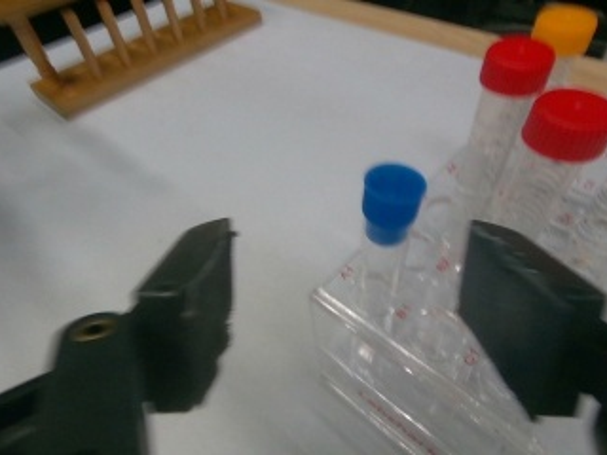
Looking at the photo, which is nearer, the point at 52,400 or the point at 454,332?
the point at 52,400

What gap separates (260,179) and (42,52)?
0.803 ft

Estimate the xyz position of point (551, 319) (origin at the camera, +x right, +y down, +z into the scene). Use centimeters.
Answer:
(4.1, 1.5, 6.8)

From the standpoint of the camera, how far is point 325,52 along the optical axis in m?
0.41

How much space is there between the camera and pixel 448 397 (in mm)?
116

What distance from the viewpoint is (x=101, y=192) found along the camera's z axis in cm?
29.5

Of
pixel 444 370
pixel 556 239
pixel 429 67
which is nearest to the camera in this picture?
pixel 444 370

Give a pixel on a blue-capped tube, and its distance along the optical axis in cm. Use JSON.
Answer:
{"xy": [389, 228], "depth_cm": 11.1}

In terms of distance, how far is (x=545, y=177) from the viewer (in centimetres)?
11.6

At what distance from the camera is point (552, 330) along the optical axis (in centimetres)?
6.8

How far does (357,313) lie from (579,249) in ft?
0.27

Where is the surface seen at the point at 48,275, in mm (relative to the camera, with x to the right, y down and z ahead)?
(-154, 29, 248)

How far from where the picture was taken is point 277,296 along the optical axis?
22.4 centimetres

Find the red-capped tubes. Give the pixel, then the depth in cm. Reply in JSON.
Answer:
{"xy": [543, 154], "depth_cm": 11.0}

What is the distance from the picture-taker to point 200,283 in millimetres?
72

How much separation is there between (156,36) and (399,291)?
0.41 meters

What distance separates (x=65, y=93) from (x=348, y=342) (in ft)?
1.16

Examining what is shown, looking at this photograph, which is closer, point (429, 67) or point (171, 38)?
point (429, 67)

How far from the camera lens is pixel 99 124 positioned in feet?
1.16
